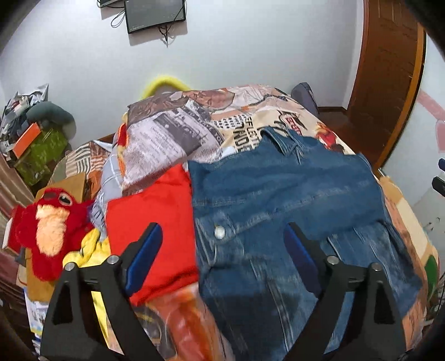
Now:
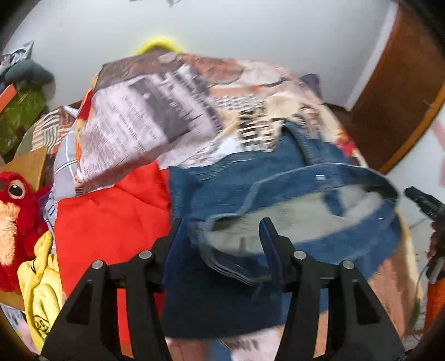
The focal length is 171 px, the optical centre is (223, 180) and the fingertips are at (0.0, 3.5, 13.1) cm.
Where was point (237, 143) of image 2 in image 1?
[234, 149]
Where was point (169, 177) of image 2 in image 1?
[189, 172]
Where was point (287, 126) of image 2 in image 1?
[265, 129]
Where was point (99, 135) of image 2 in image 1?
[139, 154]
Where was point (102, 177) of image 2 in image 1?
[143, 182]
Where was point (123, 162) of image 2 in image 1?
[158, 170]
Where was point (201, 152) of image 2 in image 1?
[210, 159]
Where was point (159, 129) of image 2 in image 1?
[179, 147]
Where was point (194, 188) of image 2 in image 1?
[204, 174]
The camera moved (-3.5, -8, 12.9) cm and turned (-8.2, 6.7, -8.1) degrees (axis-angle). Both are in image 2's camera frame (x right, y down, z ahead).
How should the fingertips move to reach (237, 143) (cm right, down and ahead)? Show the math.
In image 1: (234, 149)
Lens distortion: small
Without the rotation = (234, 149) rotated by (8.2, -6.7, 8.1) degrees = (220, 124)
Parallax in y = 124 - 143 = -19 px
Pixels from centre = 124 - 180 = -56 px
Depth = (focal length * move down - pixels from centre * move ahead) / parallax = (171 * (-8) - (-56) * 12.9) / (-19) = (-1368 - (-722.4)) / (-19) = -645.6 / (-19) = 34.0 cm
Right of the camera = (x - centre x) * depth / focal length = (237 - 223) * 34.0 / 171 = 2.8 cm
Down from the camera = (y - centre y) * depth / focal length = (143 - 180) * 34.0 / 171 = -7.4 cm
From the fingertips = (right, down, depth) - fingertips = (2.8, -7.4, 34.0) - (0.0, 3.5, 13.1) = (2.8, -10.9, 20.9) cm
Would the fingertips close on that exact spot? no
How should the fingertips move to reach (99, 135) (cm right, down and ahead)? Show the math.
In image 1: (139, 154)
Lens distortion: too large to triangulate
Estimated depth ~ 23.4 cm
Right of the camera ~ -21.9 cm
Down from the camera ~ -7.8 cm
From the fingertips = (right, down, depth) - fingertips = (-21.9, -7.8, 23.4) - (0.0, 3.5, 13.1) = (-21.9, -11.3, 10.3) cm
Would the fingertips close on that exact spot? no
